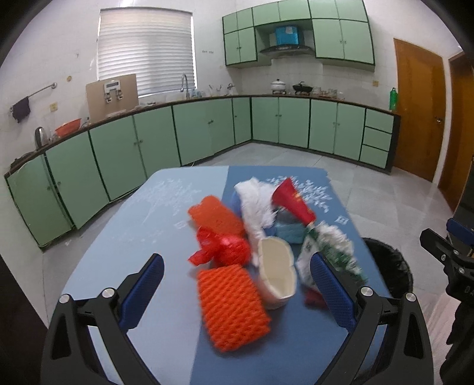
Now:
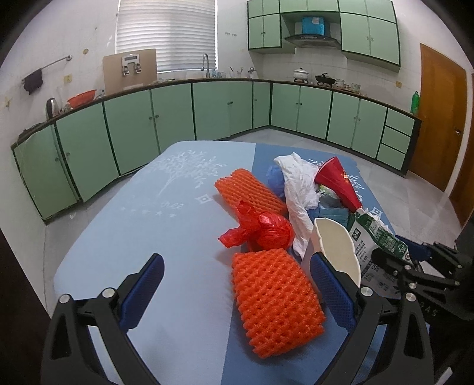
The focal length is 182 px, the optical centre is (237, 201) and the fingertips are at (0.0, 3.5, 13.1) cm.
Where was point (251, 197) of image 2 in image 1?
[218, 221]
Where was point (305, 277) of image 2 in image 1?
[253, 286]
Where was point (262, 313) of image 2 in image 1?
[217, 316]
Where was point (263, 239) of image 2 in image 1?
[223, 257]
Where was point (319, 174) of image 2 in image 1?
[274, 196]
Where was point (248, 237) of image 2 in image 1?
[213, 256]
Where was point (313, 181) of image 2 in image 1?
[270, 202]
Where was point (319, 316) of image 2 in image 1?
[261, 318]
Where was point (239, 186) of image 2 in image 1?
[208, 212]
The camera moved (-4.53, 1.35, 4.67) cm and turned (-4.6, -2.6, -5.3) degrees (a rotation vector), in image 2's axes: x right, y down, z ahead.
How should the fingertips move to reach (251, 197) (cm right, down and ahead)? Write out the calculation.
Match in image 1: (218, 221)
Lens distortion: small
With the camera's turn undone = (218, 221) rotated by (4.6, 2.6, 5.3) degrees = (225, 205)
Shift in x = 225 - 251 = -26 px
Pixels from centre = 225 - 237 = -12 px
Depth = (focal length * move right - pixels from centre * move ahead) / shift = (182 * (-4.53) - (-12) * 4.67) / (-26) = (-824.46 - (-56.04)) / (-26) = -768.42 / (-26) = 29.6 cm
Right of the camera = (x - centre x) * depth / focal length = (251 - 237) * 29.6 / 182 = 2.3 cm
Down from the camera = (y - centre y) * depth / focal length = (197 - 201) * 29.6 / 182 = -0.7 cm
Offset = (right, down, depth) - fingertips = (2.3, -0.7, 29.6) - (0.0, 3.5, 13.1) = (2.3, -4.2, 16.5) cm
Is that point where the fingertips would close? no
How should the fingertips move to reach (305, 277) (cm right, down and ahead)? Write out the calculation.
Match in image 1: (253, 286)
Lens distortion: too large to triangulate
Depth ~ 15.3 cm
Right of the camera ~ 6.4 cm
Down from the camera ~ 7.1 cm
Offset = (right, down, depth) - fingertips = (6.4, 7.1, 15.3) - (0.0, 3.5, 13.1) = (6.4, 3.6, 2.2) cm
Is that point where the fingertips would close? no
